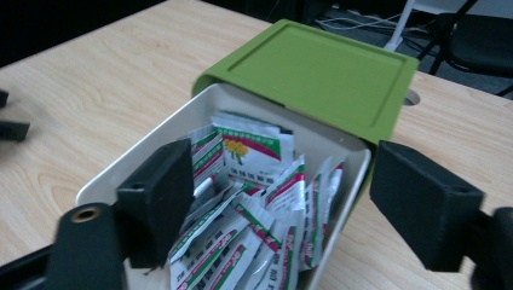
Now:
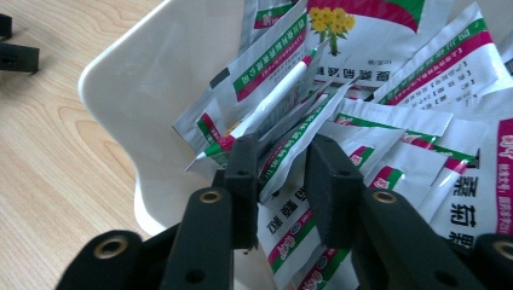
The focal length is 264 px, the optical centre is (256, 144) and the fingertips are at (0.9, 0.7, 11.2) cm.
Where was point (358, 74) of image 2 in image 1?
[256, 177]
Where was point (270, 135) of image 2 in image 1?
[193, 216]
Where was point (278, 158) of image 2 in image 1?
[188, 236]
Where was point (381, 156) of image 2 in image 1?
[239, 237]
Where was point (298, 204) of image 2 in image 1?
[197, 264]
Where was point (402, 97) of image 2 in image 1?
[273, 197]
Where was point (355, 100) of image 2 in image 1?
[249, 196]
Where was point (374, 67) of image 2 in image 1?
[263, 175]
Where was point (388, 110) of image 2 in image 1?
[258, 208]
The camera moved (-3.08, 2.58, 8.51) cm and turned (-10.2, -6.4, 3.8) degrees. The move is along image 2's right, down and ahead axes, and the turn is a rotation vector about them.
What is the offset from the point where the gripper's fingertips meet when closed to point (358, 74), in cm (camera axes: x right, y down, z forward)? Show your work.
Same point in image 1: (256, 177)
Lens distortion: small
With the camera's turn undone = (256, 177) rotated by (10.2, 6.4, -3.8) degrees = (286, 129)
Shift in x = 286 − 358 = -72 px
Pixels from centre = 286 − 256 = 30 px
Depth = (focal length × move right − pixels from centre × move ahead) / shift = (264 × (-3.08) − 30 × 8.51) / (-72) = (-813.12 − 255.3) / (-72) = -1068.42 / (-72) = 14.8 cm
Right of the camera = (x − centre x) × depth / focal length = (358 − 256) × 14.8 / 264 = 5.7 cm
Down from the camera = (y − centre y) × depth / focal length = (74 − 144) × 14.8 / 264 = -3.9 cm
From the fingertips = (right, down, depth) − fingertips = (5.7, -3.9, 14.8) − (0.9, 0.7, 11.2) = (4.8, -4.6, 3.6) cm
Between the fingers? no
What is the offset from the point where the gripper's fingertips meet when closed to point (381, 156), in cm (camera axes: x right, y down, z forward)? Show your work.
Same point in image 1: (239, 237)
Lens distortion: small
With the camera's turn undone = (239, 237) rotated by (10.2, 6.4, -3.8) degrees = (273, 187)
Shift in x = 273 − 381 = -108 px
Pixels from centre = 273 − 256 = 17 px
Depth = (focal length × move right − pixels from centre × move ahead) / shift = (264 × (-3.08) − 17 × 8.51) / (-108) = (-813.12 − 144.67) / (-108) = -957.79 / (-108) = 8.9 cm
Right of the camera = (x − centre x) × depth / focal length = (381 − 256) × 8.9 / 264 = 4.2 cm
Down from the camera = (y − centre y) × depth / focal length = (156 − 144) × 8.9 / 264 = 0.4 cm
From the fingertips = (right, down, depth) − fingertips = (4.2, 0.4, 8.9) − (0.9, 0.7, 11.2) = (3.3, -0.3, -2.3) cm
Between the fingers? maybe
